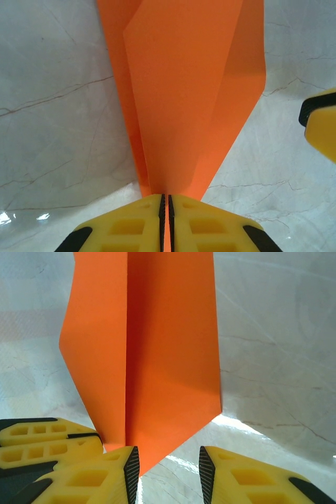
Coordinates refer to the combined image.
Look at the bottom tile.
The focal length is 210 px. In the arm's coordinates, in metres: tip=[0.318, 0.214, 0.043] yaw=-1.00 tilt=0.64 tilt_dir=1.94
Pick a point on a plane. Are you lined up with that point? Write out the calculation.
Plane: at (157, 346)
Spot straight below the gripper: (202, 424)
Gap right in the image ≈ -0.029 m
Gap up in the image ≈ 0.041 m
Image right, in the arm's axes = (cos(yaw), sin(yaw)) = (cos(-1.00), sin(-1.00)) = (0.540, -0.841)
Image up, in the arm's axes = (-sin(yaw), cos(yaw)) = (0.841, 0.540)
Move = gap right × image right + gap up × image up = -0.029 × (0.540, -0.841) + 0.041 × (0.841, 0.540) = (0.019, 0.047) m
New position = tip + move = (0.318, 0.214) + (0.019, 0.047) = (0.337, 0.261) m
Length of the move = √(0.019² + 0.047²) = 0.051 m
Lined up (within 0.02 m)? 0.051 ≥ 0.02, so no
